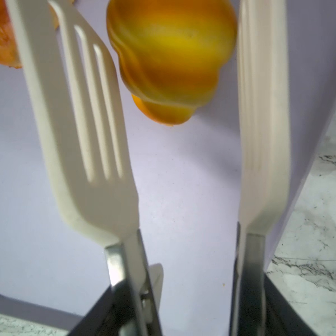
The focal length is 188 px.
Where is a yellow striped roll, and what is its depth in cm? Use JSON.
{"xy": [171, 58], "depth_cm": 8.2}
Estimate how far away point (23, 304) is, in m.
0.194
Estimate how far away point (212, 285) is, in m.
0.175
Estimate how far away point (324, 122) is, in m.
0.130
